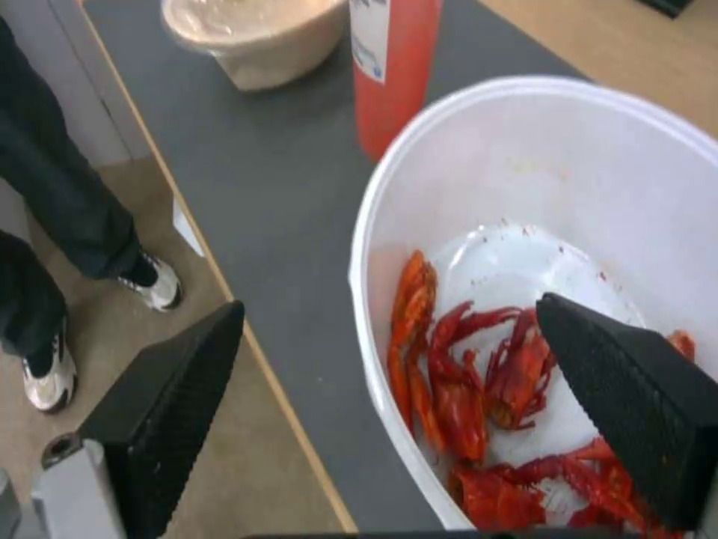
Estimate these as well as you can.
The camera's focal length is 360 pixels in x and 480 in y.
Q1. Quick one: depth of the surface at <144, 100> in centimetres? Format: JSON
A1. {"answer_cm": 38}

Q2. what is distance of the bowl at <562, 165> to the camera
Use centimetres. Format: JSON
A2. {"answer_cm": 26}

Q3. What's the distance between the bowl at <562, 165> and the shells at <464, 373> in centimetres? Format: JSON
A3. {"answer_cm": 13}

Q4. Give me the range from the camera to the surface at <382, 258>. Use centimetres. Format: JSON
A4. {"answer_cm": 22}

